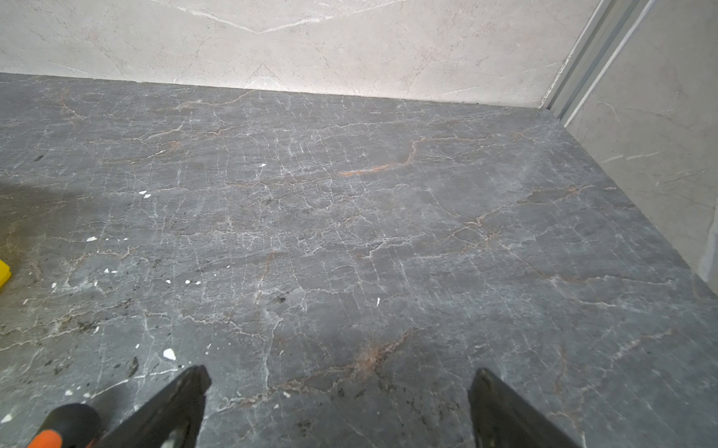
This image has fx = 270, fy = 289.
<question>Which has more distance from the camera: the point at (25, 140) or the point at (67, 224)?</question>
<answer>the point at (25, 140)</answer>
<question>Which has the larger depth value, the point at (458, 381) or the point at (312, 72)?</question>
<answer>the point at (312, 72)</answer>
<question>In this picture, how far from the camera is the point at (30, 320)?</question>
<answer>160 mm</answer>
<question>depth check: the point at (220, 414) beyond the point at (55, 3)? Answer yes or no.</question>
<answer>no</answer>
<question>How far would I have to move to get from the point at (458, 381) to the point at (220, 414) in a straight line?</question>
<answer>136 mm</answer>
